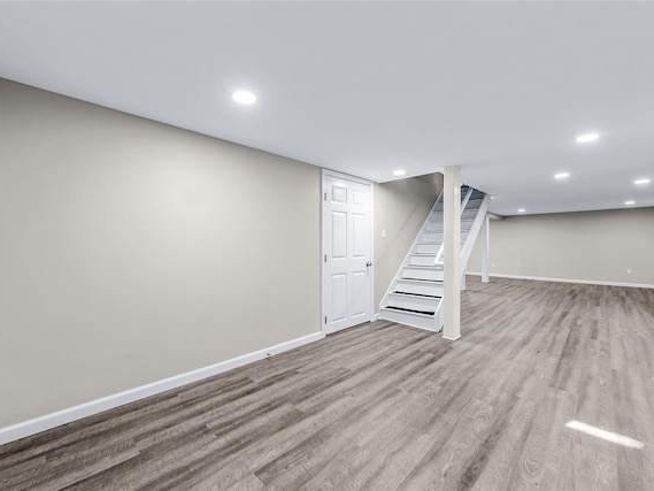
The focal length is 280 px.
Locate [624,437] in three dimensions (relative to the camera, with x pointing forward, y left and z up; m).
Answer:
(1.88, -1.99, -1.28)

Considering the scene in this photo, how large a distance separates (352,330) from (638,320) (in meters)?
4.87

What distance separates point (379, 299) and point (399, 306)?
337 millimetres

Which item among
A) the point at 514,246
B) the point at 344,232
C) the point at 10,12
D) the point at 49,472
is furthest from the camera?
the point at 514,246

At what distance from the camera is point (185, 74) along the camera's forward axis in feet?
5.58

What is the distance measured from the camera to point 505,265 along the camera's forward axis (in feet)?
33.6

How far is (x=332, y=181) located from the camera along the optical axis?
390 centimetres

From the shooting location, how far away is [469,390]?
2.49 metres

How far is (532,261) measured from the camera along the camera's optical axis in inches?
382

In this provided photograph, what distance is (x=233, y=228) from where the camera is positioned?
2863 mm

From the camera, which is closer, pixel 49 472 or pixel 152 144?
pixel 49 472

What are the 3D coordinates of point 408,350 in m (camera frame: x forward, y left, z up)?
(3.39, -0.99, -1.27)

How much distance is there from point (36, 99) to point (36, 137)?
0.84 ft

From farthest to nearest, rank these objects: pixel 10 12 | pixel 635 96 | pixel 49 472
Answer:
pixel 635 96 → pixel 49 472 → pixel 10 12

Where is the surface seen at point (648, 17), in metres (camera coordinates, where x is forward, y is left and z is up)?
(1.25, -1.43, 1.01)

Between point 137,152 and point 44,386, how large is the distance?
182cm

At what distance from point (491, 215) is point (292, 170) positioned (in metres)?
8.38

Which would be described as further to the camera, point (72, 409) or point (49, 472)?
point (72, 409)

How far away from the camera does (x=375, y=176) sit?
13.9 feet

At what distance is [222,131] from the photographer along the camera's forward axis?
257 cm

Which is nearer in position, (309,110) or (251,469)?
(251,469)

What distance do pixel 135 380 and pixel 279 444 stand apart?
1356mm

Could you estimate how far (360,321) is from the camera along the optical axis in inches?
174
